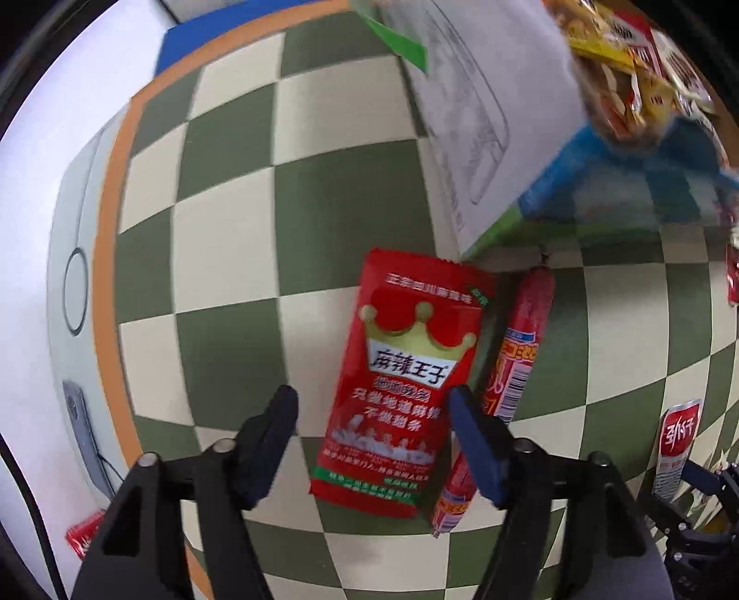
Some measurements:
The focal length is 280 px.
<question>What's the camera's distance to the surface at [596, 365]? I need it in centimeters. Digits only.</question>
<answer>11.4</answer>
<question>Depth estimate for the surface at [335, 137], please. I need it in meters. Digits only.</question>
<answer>0.129</answer>
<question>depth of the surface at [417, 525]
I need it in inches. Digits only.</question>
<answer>5.1</answer>
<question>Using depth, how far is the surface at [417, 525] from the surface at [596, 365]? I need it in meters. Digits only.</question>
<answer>0.134</answer>
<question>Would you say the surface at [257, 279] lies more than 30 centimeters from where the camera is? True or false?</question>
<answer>False.</answer>
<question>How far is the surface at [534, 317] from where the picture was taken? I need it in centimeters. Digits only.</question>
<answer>10.9</answer>
